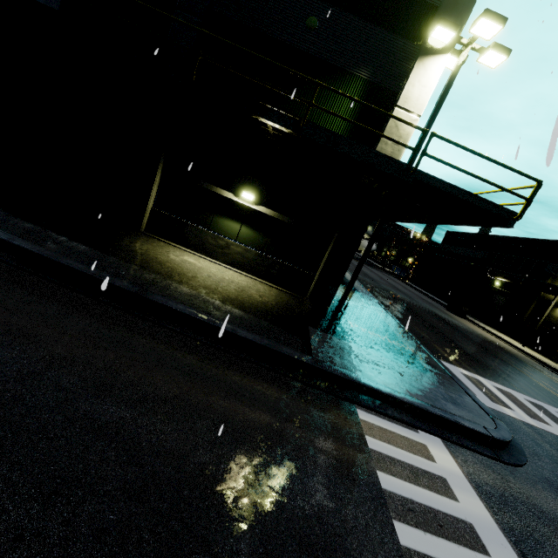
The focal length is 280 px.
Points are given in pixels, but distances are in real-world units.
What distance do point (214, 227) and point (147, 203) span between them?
8.66ft

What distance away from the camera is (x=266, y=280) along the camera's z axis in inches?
445

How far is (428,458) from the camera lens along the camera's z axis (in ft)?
16.4

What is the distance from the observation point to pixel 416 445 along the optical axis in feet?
17.1

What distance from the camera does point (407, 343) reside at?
35.0 ft

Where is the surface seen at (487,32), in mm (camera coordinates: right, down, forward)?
(6064, -7152, 8102)

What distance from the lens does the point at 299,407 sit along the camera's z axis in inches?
192

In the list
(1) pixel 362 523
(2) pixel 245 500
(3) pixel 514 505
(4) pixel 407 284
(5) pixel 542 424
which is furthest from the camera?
(4) pixel 407 284

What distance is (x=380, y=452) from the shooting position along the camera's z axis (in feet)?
15.2

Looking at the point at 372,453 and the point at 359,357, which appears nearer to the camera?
the point at 372,453

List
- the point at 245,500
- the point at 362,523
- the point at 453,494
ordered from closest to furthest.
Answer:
the point at 245,500, the point at 362,523, the point at 453,494

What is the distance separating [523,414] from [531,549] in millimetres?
6934

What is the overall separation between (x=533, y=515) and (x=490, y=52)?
12.0 metres

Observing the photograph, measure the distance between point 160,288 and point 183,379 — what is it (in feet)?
12.8

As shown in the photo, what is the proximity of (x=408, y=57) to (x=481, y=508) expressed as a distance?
39.9ft

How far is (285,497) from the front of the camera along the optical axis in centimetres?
324

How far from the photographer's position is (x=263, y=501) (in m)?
3.09

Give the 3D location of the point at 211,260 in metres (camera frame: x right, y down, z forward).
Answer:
(-2.68, -0.74, 11.05)

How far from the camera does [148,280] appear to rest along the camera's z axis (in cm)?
770

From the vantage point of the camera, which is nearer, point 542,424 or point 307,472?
point 307,472

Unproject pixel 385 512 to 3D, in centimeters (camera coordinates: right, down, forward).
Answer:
(137, 300, 359)

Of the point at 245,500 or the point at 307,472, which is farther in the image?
the point at 307,472

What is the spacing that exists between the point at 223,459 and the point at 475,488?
445cm
